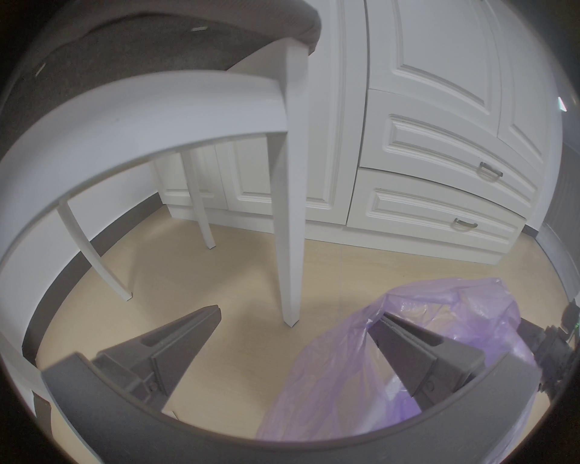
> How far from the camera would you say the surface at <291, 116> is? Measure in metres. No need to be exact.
0.10 m.
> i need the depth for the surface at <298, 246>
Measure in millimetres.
175 mm.
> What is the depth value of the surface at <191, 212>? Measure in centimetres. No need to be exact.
62 cm.
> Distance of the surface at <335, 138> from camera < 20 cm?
No.
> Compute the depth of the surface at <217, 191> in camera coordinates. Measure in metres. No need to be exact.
0.50 m.
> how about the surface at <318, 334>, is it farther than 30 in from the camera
No.
